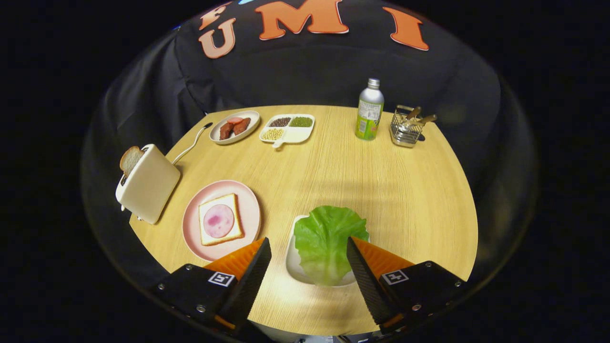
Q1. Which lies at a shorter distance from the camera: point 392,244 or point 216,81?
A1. That would be point 392,244.

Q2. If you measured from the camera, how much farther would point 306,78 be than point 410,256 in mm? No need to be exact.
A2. Around 320 millimetres, I think.

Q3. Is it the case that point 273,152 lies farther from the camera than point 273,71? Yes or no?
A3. No

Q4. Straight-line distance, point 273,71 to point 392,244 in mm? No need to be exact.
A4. Estimated: 799 millimetres.

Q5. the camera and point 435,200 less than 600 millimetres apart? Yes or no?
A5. Yes

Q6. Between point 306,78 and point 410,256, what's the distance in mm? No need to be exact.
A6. They're about 737 millimetres apart.

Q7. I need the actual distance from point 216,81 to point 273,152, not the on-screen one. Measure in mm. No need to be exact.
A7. It's about 789 millimetres.

